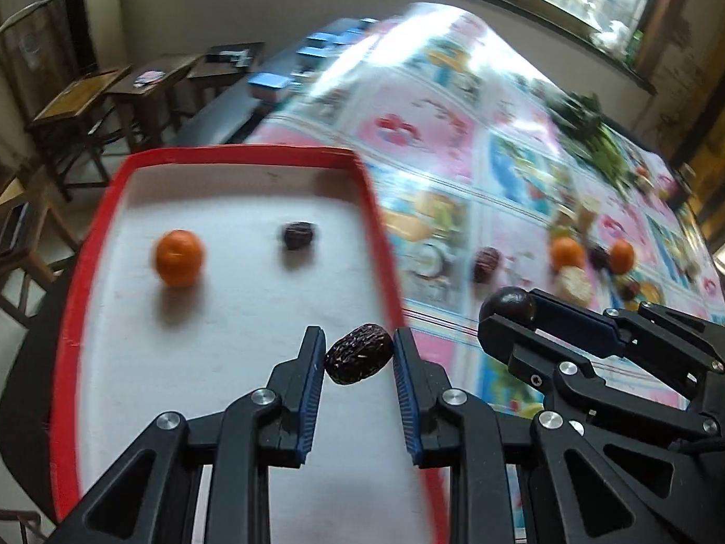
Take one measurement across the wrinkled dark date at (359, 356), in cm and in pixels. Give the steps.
Physical span ≈ 1.8 cm
Opposite edges: (345, 335), (372, 376)
Span in the image = sqrt((372 - 345)^2 + (376 - 335)^2) = 49 px
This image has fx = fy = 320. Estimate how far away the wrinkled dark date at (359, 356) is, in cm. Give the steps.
Depth = focal length * physical span / span in the image = 320 * 1.8 / 49 = 11.8 cm
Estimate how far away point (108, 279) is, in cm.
17.4
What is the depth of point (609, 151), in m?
0.378
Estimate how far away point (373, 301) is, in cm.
21.0
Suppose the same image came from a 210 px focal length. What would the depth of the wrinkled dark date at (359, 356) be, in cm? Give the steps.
Depth = focal length * physical span / span in the image = 210 * 1.8 / 49 = 7.7 cm
